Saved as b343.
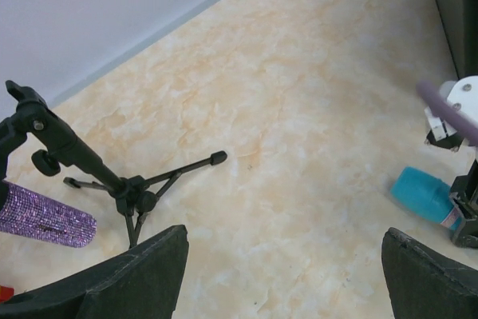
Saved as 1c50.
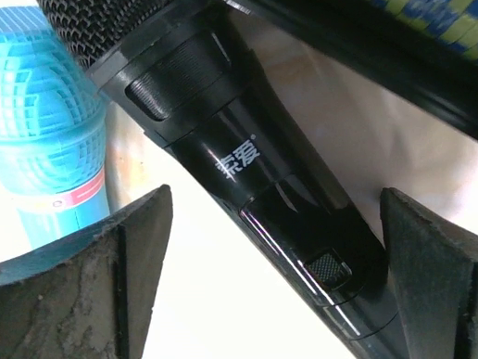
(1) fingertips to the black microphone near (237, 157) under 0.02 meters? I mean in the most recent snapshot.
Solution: Nope.
